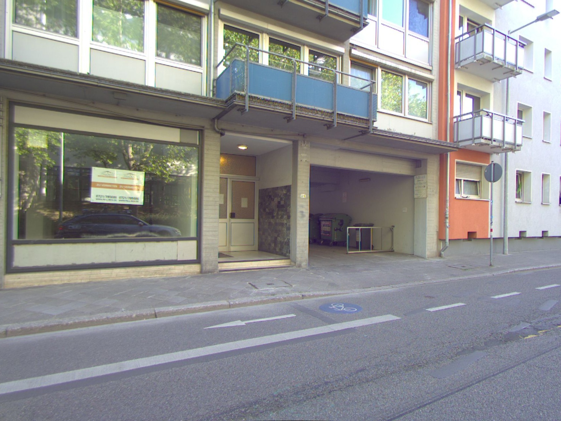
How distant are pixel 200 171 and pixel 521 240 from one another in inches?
565

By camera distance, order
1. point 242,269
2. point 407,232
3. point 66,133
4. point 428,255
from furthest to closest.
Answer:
1. point 407,232
2. point 428,255
3. point 242,269
4. point 66,133

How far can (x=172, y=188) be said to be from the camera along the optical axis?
11056 millimetres

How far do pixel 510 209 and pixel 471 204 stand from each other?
2.77 m

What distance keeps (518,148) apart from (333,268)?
1106 centimetres

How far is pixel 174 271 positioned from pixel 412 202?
8.58 meters

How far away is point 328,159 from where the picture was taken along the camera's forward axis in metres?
10.6

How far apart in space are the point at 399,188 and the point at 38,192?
1230cm

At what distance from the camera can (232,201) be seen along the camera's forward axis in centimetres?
1120

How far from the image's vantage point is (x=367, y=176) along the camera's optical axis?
48.1 feet

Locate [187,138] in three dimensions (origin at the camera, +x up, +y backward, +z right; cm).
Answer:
(163, -819, -216)

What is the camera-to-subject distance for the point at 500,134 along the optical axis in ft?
38.9

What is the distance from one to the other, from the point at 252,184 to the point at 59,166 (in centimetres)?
1038

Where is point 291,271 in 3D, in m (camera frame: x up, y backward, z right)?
(-1.46, -8.59, 0.29)

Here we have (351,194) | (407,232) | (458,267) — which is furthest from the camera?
(351,194)

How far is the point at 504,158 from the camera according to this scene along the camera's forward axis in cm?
1356

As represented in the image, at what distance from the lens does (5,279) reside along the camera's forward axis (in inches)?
261

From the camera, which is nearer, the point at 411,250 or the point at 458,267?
the point at 458,267

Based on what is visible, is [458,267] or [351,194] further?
[351,194]

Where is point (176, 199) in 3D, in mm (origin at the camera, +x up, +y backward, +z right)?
(318, -10113, -3001)

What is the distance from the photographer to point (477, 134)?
37.4 feet

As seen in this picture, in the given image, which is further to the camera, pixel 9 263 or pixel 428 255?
pixel 428 255

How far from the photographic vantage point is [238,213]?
11.4 metres
